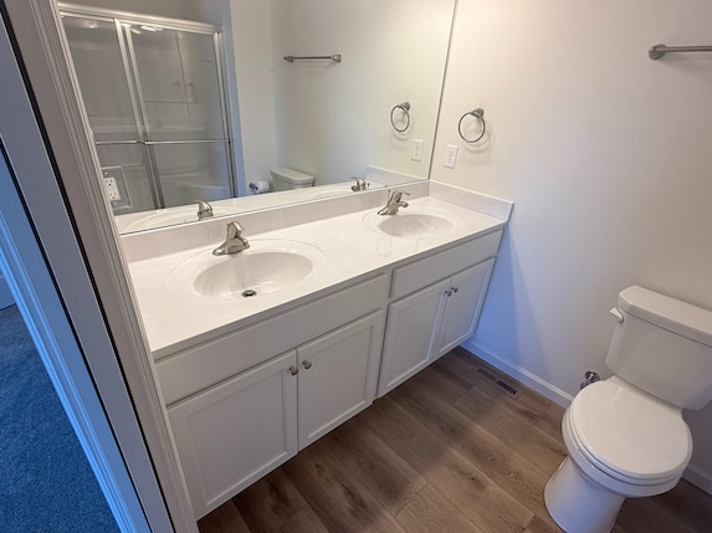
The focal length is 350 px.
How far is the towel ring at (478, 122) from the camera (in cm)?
172.7
